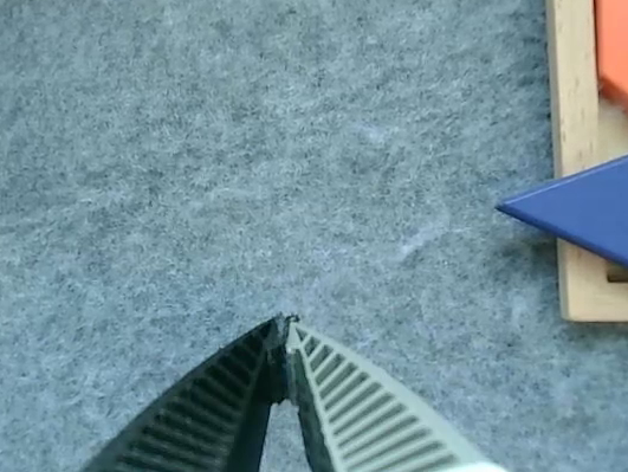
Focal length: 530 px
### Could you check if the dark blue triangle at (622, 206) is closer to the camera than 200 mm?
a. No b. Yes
b

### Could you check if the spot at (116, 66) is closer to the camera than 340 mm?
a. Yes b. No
a

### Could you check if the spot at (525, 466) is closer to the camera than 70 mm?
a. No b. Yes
a

